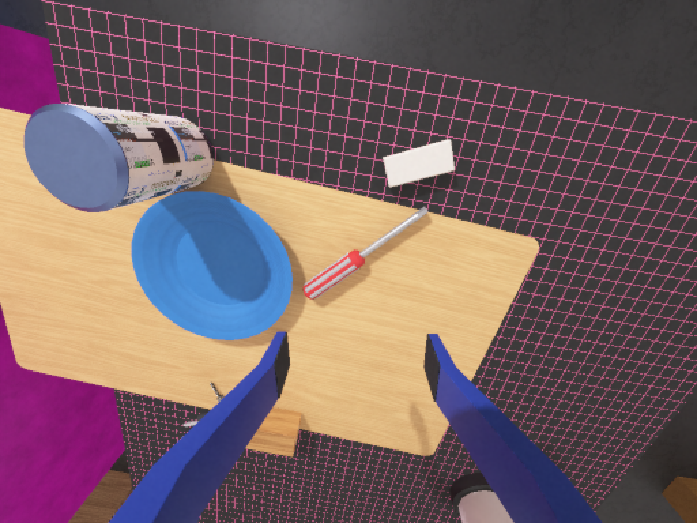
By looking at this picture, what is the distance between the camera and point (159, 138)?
0.728ft

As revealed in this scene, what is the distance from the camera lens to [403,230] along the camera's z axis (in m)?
0.315

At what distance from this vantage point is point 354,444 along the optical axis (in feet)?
1.462

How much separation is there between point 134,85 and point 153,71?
24mm

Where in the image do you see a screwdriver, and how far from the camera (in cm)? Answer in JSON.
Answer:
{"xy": [353, 260], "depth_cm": 31.0}

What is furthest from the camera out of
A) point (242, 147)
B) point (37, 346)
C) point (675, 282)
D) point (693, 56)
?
point (693, 56)

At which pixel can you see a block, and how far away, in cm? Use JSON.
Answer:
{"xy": [419, 164], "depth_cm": 27.3}

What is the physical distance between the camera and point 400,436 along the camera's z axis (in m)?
0.432

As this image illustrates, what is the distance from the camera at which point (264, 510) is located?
1.716 ft

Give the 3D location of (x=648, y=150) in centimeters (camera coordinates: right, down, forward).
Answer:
(27.6, -10.2, 27.3)

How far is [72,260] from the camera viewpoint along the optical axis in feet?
1.160

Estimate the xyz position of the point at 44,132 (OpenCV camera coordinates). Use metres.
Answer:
(-0.184, -0.078, 0.180)

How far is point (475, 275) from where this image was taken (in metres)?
0.330

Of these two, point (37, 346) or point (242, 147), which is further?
point (37, 346)

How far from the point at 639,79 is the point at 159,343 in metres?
1.472

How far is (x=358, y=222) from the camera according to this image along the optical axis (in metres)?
0.315

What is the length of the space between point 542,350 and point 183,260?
1.444 ft

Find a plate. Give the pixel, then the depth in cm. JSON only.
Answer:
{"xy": [211, 266], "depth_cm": 34.1}

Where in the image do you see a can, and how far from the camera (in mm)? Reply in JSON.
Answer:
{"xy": [113, 155], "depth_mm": 183}

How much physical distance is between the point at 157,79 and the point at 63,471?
1083mm

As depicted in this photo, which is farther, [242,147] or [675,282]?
[675,282]
